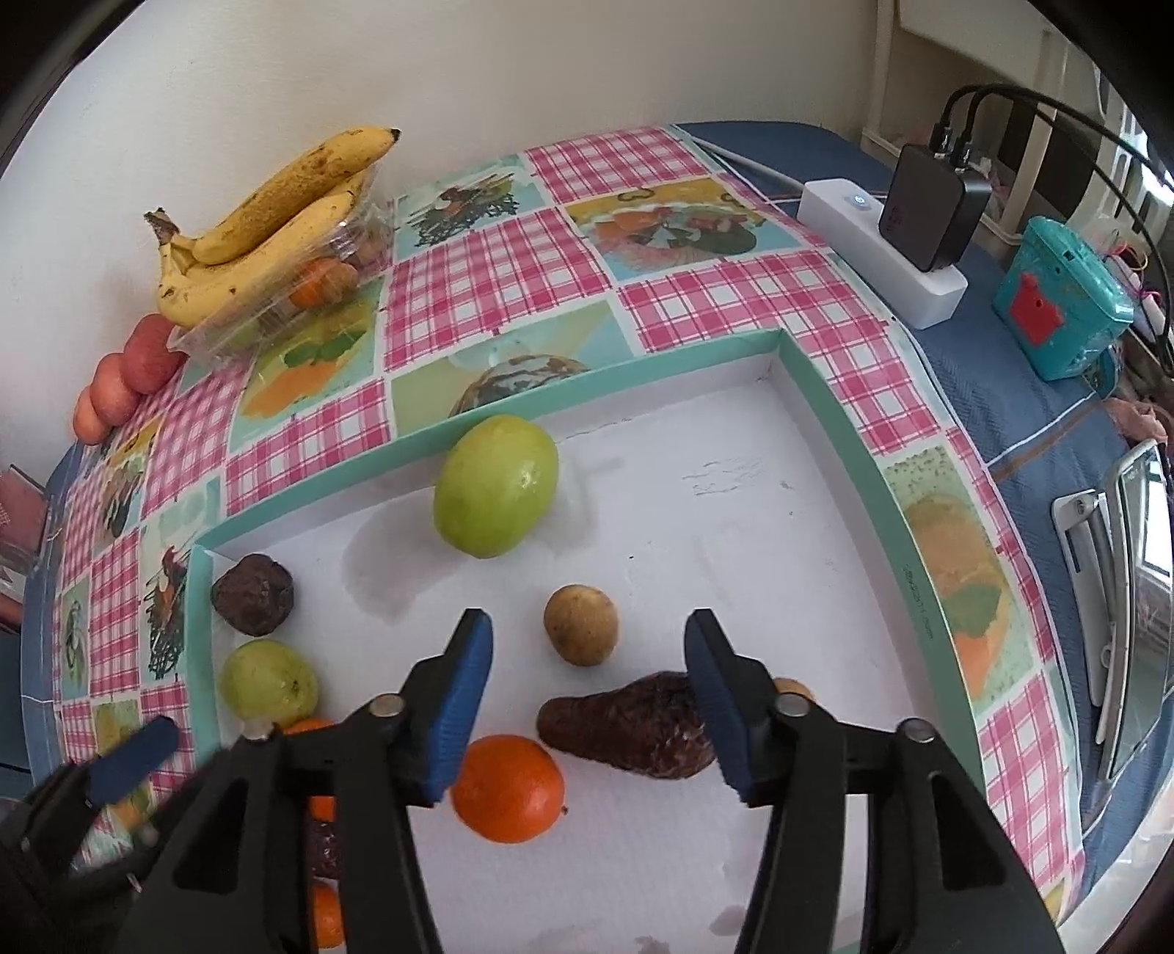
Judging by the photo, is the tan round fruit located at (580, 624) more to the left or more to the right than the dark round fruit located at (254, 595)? right
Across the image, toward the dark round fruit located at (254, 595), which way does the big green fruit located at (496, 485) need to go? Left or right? left
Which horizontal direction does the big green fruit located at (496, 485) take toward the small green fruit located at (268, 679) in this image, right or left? left
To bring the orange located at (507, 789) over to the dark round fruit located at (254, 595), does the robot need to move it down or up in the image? up
